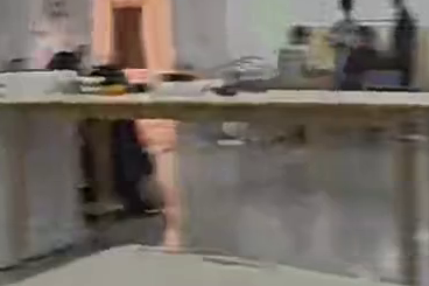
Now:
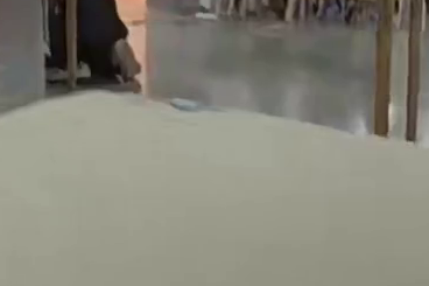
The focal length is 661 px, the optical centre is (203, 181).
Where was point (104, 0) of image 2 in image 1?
[132, 138]
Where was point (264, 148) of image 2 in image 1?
out of view
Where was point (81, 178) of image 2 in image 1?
out of view
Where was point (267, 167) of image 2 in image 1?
out of view
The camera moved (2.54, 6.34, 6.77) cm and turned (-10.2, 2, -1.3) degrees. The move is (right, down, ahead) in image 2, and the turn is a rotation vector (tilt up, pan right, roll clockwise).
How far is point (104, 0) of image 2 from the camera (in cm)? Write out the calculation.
Same point in image 1: (132, 138)
Lens distortion: too large to triangulate
Estimated depth: about 342.8 cm
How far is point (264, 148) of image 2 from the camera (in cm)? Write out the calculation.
Same point in image 1: out of view, so can't triangulate
Estimated depth: about 100.4 cm
